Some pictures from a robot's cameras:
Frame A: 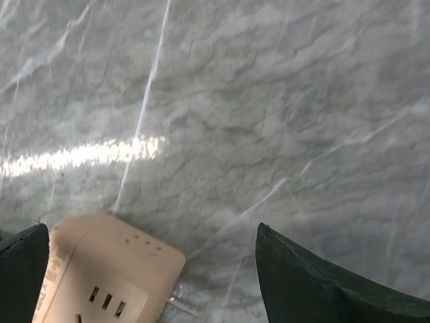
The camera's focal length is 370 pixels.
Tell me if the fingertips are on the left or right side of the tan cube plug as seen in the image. right
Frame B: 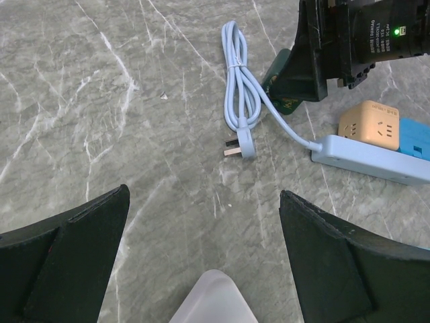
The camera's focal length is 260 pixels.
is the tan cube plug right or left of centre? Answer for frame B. right
